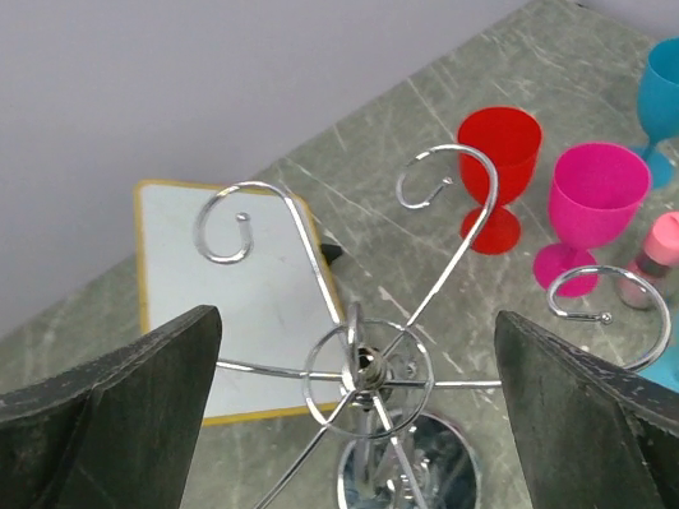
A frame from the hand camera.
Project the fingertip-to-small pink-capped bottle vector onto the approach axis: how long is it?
around 22.2cm

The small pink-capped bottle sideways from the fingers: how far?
27.8cm to the right

